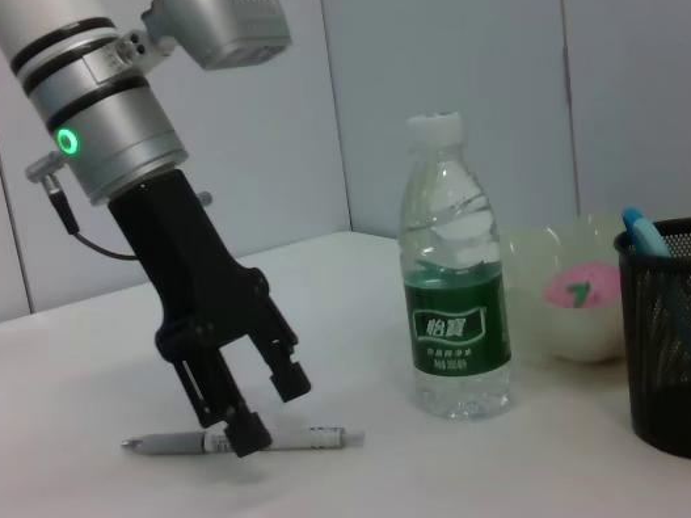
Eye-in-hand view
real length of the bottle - 7.0 inches
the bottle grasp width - 2.2 inches
